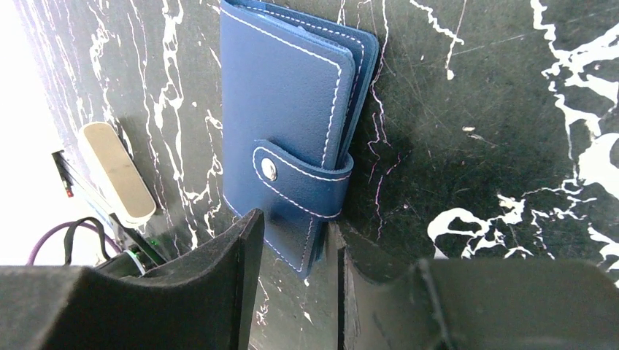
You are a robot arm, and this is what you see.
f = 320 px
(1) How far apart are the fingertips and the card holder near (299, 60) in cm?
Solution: About 7.3 cm straight-line.
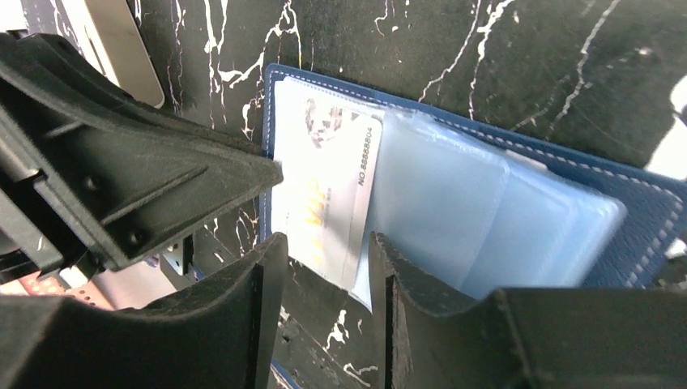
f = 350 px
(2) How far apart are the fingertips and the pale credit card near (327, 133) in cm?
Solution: About 4.5 cm straight-line.
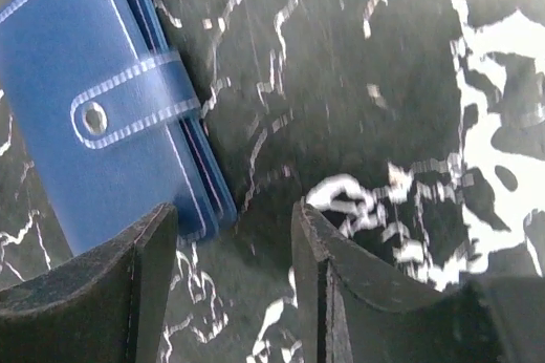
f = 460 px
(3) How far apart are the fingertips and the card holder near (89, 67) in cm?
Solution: About 6.8 cm straight-line.
